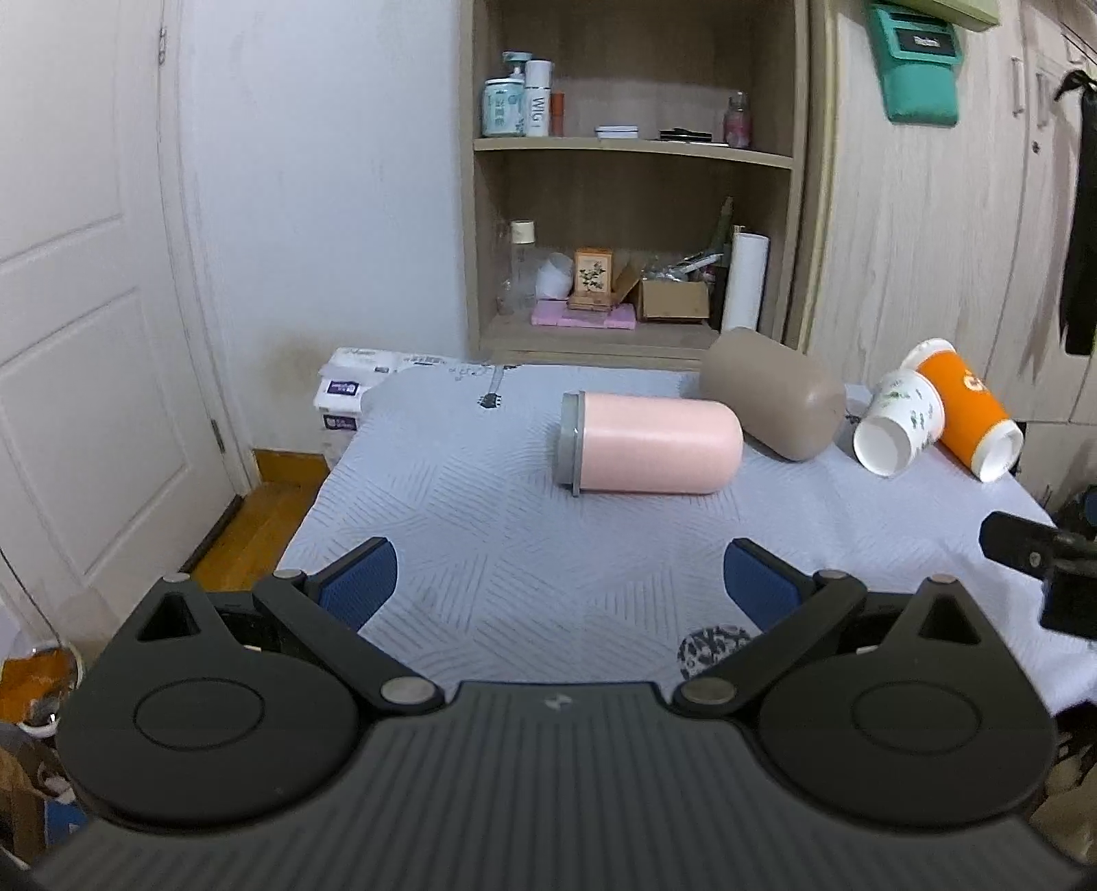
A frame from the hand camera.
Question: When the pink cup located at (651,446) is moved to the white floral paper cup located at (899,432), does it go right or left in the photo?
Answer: right

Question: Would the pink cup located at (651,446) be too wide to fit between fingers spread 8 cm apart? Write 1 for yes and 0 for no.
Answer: 0

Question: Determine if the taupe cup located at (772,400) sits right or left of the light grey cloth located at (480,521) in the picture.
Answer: right

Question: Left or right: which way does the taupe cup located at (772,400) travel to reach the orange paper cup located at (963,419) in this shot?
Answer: right

